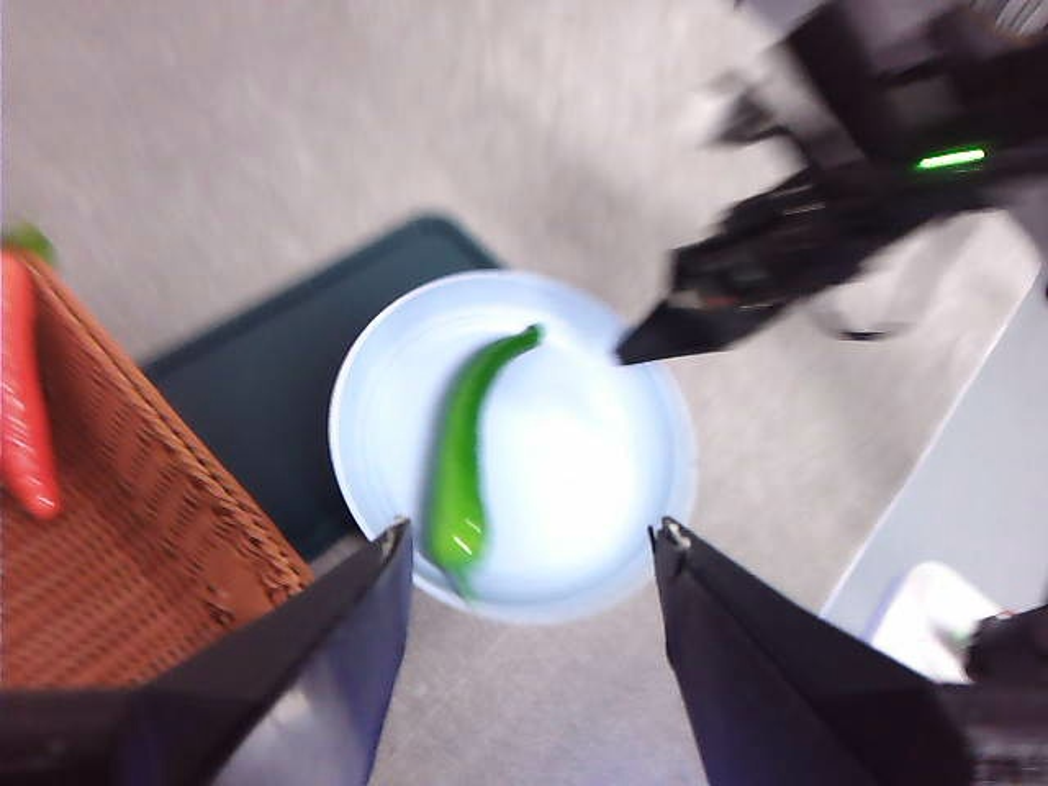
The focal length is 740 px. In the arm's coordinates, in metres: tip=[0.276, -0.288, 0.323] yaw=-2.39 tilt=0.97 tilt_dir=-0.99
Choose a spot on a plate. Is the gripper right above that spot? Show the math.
Plate: pixel (572, 475)
Going straight down, the gripper lands at: (394, 779)
Error right in the image ≈ 0.092 m
Error up in the image ≈ 0.167 m
Image right, in the arm's axes = (cos(yaw), sin(yaw)) = (cos(-2.39), sin(-2.39)) = (-0.731, -0.683)
Image up, in the arm's axes = (-sin(yaw), cos(yaw)) = (0.683, -0.731)
Move = error right × image right + error up × image up = 0.092 × (-0.731, -0.683) + 0.167 × (0.683, -0.731) = (0.047, -0.185) m
New position = tip + move = (0.276, -0.288) + (0.047, -0.185) = (0.323, -0.473) m
Length of the move = √(0.047² + (-0.185)²) = 0.191 m
Lined up (within 0.02 m)? 0.191 ≥ 0.02, so no
